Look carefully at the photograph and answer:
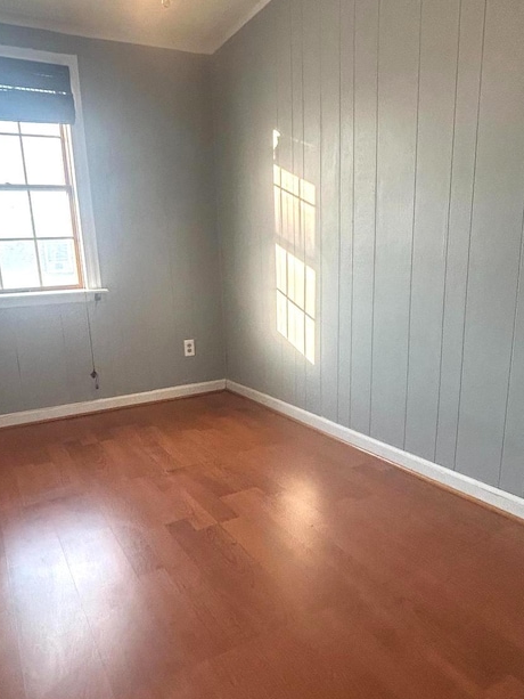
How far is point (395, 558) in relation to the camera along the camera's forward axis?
1634 mm

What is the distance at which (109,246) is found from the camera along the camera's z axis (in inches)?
131

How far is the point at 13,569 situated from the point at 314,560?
1.09 meters

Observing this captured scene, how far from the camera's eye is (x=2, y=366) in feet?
9.86

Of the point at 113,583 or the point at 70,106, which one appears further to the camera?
the point at 70,106

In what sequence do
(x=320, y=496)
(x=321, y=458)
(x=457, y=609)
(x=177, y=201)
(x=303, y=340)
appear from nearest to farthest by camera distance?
1. (x=457, y=609)
2. (x=320, y=496)
3. (x=321, y=458)
4. (x=303, y=340)
5. (x=177, y=201)

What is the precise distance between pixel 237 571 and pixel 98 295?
7.79ft

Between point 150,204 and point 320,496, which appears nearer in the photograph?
point 320,496

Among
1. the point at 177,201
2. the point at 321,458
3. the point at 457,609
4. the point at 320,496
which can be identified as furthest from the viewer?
the point at 177,201

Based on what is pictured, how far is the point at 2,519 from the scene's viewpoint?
1895mm

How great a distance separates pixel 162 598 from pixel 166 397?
2.34 metres

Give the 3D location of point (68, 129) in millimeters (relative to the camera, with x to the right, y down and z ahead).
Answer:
(-1309, -1471, 3144)

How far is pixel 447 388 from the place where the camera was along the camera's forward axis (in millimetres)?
2141

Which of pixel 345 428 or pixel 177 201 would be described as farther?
pixel 177 201

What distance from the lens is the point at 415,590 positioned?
1.47 meters

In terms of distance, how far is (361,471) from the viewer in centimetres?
234

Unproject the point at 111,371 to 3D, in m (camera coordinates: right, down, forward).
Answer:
(-1.15, 0.17, 3.41)

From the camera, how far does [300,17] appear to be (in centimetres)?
270

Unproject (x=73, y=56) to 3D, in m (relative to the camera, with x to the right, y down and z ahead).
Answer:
(-1.24, -1.89, 3.08)

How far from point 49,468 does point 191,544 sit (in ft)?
3.75

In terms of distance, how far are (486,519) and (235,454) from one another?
1259mm

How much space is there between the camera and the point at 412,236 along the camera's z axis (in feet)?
7.30

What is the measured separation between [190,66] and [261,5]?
731 millimetres
